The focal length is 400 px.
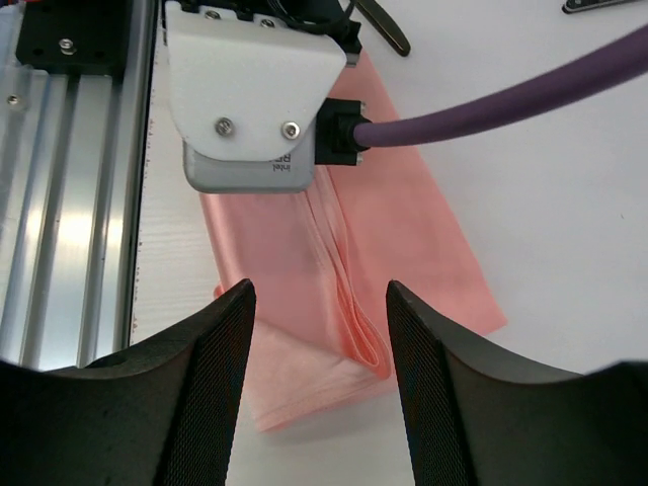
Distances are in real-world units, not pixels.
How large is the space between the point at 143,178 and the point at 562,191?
0.313m

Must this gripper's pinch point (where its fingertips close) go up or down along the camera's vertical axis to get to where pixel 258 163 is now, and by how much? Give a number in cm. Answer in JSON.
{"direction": "up", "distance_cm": 4.2}

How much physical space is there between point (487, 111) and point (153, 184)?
23.4 centimetres

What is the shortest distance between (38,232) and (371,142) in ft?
0.747

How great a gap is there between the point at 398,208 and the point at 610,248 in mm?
165

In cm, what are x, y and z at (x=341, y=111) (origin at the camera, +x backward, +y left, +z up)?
(-13.1, -0.5, 4.3)

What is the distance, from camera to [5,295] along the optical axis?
0.749 ft

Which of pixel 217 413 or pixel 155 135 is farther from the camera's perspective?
pixel 155 135

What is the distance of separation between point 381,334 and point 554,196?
179 millimetres

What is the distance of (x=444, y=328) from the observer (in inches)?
3.86

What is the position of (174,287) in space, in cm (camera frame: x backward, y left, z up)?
(-24.4, 9.3, -2.7)

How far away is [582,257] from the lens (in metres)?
0.289

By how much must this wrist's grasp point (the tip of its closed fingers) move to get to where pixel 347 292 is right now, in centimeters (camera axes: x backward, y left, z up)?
(-10.4, -1.7, -1.4)

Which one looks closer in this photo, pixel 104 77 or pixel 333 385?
pixel 333 385

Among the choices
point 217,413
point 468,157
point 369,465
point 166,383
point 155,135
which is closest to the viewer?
point 166,383

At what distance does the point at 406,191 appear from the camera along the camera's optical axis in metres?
0.288

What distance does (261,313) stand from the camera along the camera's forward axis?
24.5cm

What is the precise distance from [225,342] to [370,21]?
0.328 meters

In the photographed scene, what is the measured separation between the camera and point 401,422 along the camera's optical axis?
23.4 centimetres

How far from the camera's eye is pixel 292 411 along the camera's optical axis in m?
0.227

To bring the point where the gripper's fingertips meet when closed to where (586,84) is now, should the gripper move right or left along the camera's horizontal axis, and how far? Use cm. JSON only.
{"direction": "right", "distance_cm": 5.0}

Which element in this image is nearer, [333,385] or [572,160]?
[333,385]

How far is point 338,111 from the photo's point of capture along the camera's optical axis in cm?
13.1

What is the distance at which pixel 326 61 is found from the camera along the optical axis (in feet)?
0.386

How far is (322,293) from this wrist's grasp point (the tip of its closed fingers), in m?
0.105

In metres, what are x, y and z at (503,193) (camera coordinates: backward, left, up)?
(-0.299, -0.135, 0.037)

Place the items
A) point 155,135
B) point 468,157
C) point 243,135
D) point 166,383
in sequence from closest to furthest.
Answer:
point 166,383 < point 243,135 < point 155,135 < point 468,157
